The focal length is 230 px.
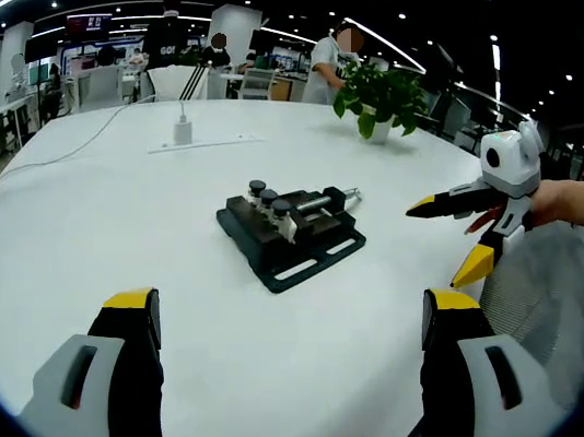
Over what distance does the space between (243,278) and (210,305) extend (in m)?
0.046

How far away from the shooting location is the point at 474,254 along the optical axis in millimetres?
162

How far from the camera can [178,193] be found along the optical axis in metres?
0.318

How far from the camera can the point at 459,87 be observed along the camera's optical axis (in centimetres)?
372.9

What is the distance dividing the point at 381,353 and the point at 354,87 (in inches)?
31.61

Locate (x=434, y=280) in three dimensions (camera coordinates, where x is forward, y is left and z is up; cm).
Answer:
(26.4, -19.2, -8.8)

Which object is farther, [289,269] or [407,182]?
[407,182]

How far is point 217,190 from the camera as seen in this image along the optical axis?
0.346 metres

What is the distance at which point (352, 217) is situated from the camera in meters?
0.305

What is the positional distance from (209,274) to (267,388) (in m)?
0.124

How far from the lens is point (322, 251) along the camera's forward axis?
0.270 meters

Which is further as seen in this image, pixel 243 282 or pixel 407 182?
pixel 407 182

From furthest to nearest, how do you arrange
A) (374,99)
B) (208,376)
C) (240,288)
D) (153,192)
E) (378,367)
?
(374,99), (153,192), (240,288), (378,367), (208,376)

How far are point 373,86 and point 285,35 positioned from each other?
19.959 feet

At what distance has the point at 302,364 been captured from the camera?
16.3 cm

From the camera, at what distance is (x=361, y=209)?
381 mm

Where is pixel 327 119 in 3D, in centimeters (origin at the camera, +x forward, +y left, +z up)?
(102.8, -17.3, 47.0)

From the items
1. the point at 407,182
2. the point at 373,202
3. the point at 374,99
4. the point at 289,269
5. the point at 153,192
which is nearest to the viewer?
the point at 289,269

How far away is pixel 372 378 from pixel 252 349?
0.105 m

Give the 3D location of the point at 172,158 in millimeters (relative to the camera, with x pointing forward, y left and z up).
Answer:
(408, 239, 115)

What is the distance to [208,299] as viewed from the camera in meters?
0.195

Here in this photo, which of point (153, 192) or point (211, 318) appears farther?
point (153, 192)
